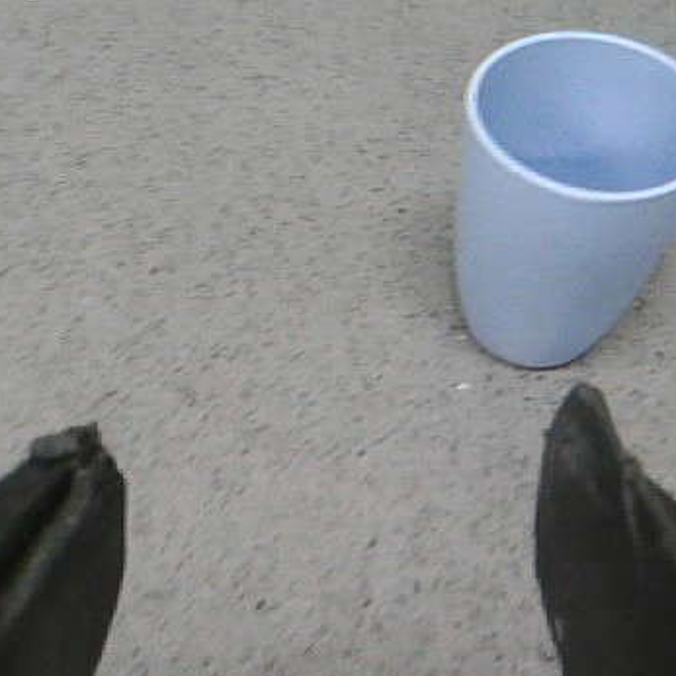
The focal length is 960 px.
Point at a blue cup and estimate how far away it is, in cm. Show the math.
Location: (592, 133)
Endpoints: (474, 337), (635, 42)
Size in pixels = √((635 − 474)² + (337 − 42)²) = 336 px
Actual size ≈ 11.9 cm
Distance = focal length × actual size / size in pixels = 960 × 11.9 / 336 = 34.0 cm
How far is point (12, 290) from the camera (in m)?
0.380
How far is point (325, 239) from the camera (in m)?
0.404
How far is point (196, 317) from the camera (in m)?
0.375
